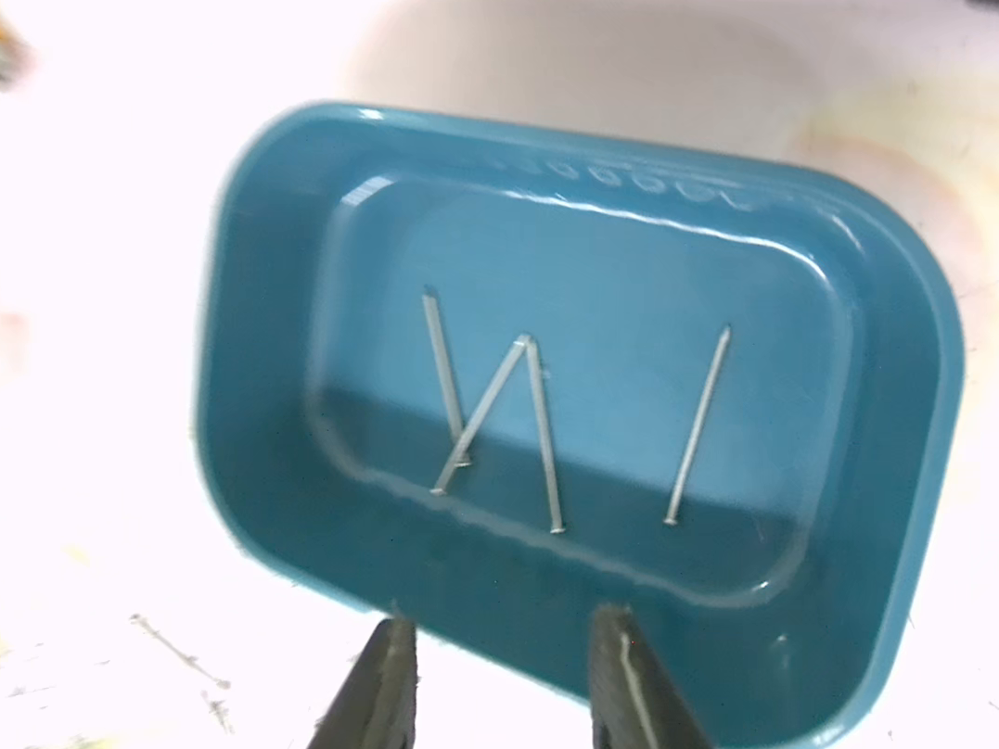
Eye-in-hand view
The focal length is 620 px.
(1) Would the gripper still be short of the storage box seen at (902, 425) after advancing 0.05 m in the direction it points? Return a boolean.
Solution: True
(2) how much left or right till im lined up with the storage box seen at (902, 425)
Round it.
Solution: Right by 0.11 m.
